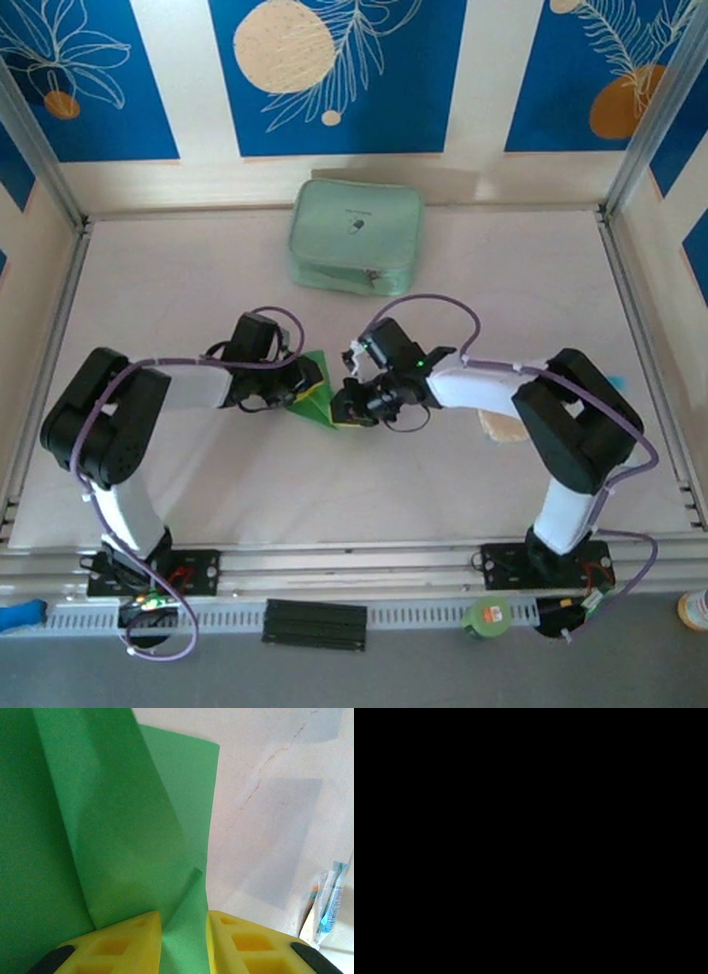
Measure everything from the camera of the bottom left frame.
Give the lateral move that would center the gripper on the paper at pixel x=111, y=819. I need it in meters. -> 0.022 m left
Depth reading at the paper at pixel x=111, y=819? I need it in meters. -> 0.068 m
